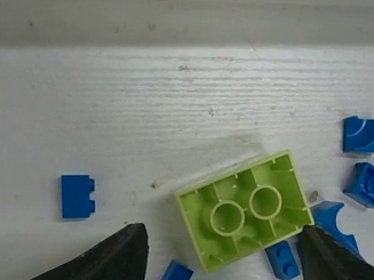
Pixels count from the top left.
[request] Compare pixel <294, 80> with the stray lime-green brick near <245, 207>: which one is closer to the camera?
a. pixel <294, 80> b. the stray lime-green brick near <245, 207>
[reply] b
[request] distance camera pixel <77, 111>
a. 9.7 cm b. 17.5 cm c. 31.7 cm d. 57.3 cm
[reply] b
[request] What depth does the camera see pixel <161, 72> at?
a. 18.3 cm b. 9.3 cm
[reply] a
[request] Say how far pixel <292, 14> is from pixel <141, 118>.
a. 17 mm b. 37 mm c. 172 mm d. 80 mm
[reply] d
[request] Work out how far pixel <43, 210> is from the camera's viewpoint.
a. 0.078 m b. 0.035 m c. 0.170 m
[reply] c
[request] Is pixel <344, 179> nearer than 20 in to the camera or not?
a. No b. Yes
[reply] b
